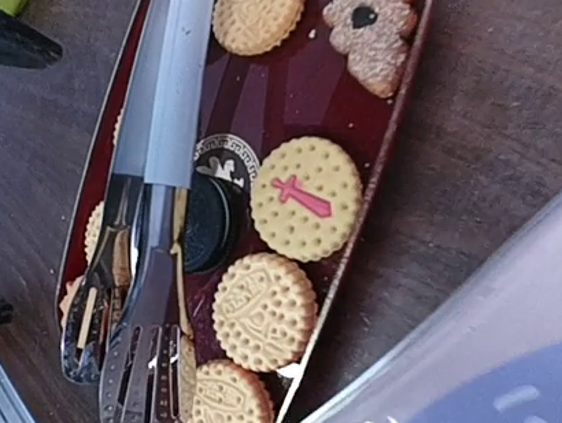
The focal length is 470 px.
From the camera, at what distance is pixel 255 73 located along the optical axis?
0.207 meters

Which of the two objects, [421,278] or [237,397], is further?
[237,397]

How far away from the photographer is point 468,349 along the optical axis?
0.086 metres

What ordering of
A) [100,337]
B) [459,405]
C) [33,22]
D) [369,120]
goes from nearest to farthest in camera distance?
1. [459,405]
2. [369,120]
3. [100,337]
4. [33,22]

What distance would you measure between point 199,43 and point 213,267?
97mm

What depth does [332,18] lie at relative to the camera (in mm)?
176

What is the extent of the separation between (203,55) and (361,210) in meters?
0.095

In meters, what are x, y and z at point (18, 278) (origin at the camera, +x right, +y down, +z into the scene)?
(-0.210, 0.050, 0.330)

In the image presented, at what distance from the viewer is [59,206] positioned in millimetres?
299

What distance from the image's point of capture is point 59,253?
29.3 cm

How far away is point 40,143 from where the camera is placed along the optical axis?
0.327 m

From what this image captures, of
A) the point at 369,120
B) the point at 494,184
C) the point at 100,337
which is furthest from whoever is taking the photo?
the point at 100,337

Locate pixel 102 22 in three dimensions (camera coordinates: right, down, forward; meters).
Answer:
(-0.123, -0.135, 0.294)

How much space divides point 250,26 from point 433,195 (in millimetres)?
108

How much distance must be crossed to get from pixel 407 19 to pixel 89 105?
0.714 ft

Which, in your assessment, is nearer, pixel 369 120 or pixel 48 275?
pixel 369 120

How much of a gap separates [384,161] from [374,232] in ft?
0.105

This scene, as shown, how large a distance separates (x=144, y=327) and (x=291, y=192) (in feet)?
0.259

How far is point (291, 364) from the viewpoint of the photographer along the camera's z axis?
0.577 ft

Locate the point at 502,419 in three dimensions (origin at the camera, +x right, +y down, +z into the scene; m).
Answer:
(0.045, 0.040, 0.079)

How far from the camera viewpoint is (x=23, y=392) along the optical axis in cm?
31.8

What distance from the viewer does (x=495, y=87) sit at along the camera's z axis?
15.0 centimetres

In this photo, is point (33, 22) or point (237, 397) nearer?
point (237, 397)
